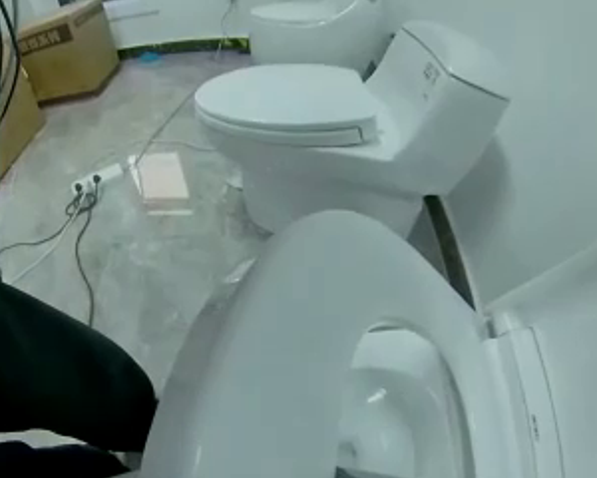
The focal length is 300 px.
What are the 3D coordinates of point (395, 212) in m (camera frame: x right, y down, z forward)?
(0.290, -0.087, 0.925)

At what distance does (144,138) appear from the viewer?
4.335 ft

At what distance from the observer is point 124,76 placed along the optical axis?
69.29 inches

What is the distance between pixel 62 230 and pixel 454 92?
125.7cm

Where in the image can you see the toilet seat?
(239, 401)

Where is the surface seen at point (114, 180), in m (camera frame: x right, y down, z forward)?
(-0.737, -0.275, 1.130)

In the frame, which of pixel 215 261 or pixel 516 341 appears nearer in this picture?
pixel 516 341

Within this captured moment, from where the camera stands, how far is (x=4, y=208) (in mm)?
999

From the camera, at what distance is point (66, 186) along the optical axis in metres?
1.095

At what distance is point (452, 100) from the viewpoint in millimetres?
602

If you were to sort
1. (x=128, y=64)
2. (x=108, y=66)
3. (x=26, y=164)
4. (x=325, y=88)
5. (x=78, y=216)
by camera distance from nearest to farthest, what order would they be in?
(x=325, y=88) < (x=78, y=216) < (x=26, y=164) < (x=108, y=66) < (x=128, y=64)

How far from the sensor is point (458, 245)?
38.58 inches

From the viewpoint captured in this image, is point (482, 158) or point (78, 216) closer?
point (482, 158)

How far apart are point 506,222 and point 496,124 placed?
0.897 ft

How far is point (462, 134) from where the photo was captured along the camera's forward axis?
65.5 cm

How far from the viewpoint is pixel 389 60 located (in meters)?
0.844

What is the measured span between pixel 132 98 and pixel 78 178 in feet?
2.263

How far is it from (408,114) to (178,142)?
999 mm
